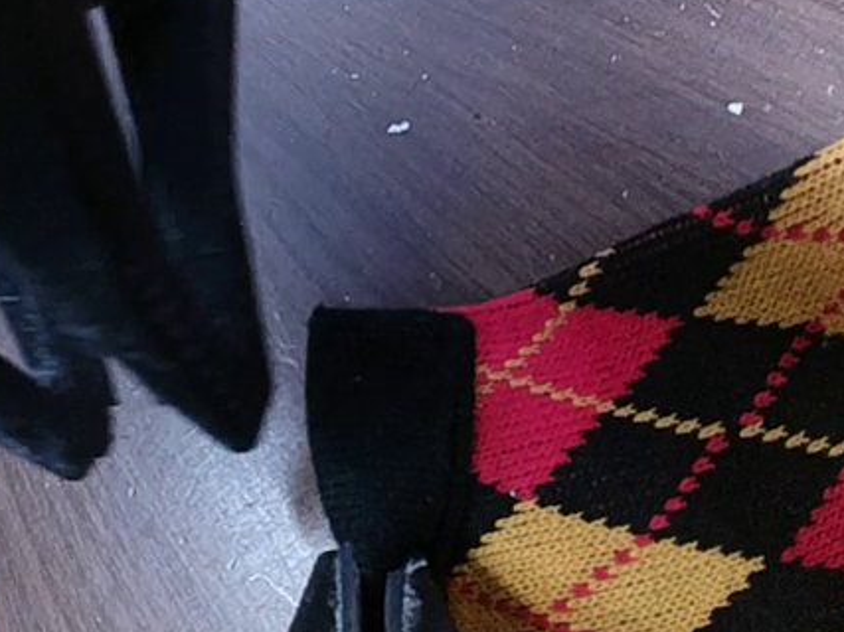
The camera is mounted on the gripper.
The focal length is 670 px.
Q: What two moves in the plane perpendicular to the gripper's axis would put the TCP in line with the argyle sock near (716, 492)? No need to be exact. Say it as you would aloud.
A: right: five centimetres; up: two centimetres
